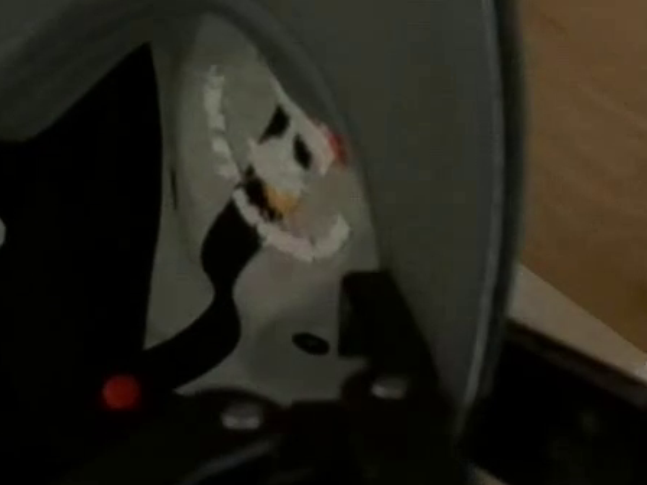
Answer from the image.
the depth at the spot at pixel [103, 400] (centimeters)?
20.7 centimetres.
What's the z-distance of the spot at pixel [344, 328] from the camera (centimeters)?
15.0 centimetres.
closest to cam between the spot at pixel [569, 338] and the spot at pixel [585, 449]?
The spot at pixel [585, 449].
Is the spot at pixel [403, 339] less than 20 centimetres away from where the picture was taken? True or false?
True.
From this vantage point, how far off is the spot at pixel [90, 472] (centimeters)?
10.8 centimetres.
Checking: how far is the spot at pixel [542, 9] from my camera right now (centimeters)?
55.7 centimetres.
